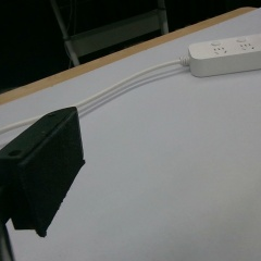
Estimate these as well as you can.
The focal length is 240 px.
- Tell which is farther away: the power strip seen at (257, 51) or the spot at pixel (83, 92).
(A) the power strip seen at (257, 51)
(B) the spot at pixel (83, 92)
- (B) the spot at pixel (83, 92)
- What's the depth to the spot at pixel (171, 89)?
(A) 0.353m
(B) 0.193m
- (A) 0.353m
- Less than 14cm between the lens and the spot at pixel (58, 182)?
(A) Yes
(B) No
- (A) Yes
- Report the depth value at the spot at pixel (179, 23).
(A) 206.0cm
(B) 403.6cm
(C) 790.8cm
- (A) 206.0cm
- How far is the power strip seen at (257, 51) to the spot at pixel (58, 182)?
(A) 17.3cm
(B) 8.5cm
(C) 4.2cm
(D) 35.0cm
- (D) 35.0cm
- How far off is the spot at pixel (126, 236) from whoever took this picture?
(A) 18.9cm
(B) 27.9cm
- (A) 18.9cm
